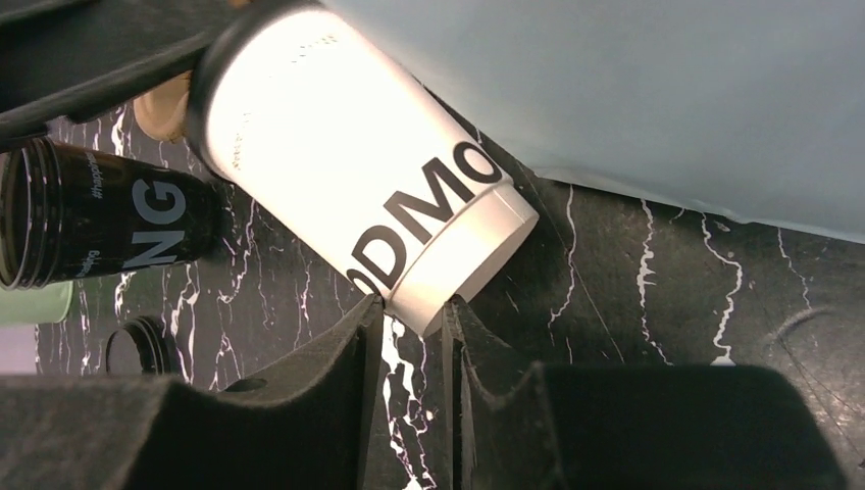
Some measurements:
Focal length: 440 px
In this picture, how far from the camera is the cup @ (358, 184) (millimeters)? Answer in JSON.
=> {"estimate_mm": 142}
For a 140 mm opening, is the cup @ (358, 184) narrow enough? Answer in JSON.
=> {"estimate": true}
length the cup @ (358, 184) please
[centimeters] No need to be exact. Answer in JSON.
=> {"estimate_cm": 12}
